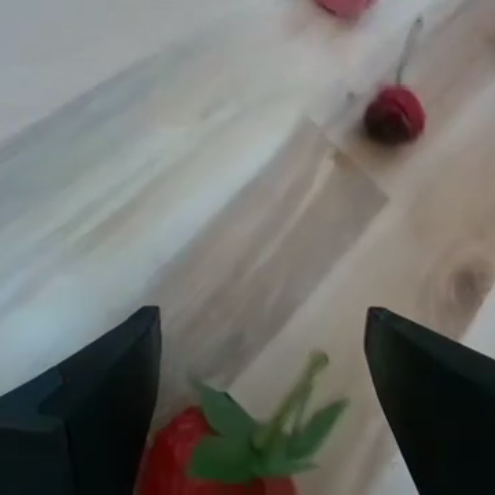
In this camera frame, the fingers aim at the strawberry seen at (217, 451) once they move down.
From the hand's current position, the strawberry seen at (217, 451) is to the left.
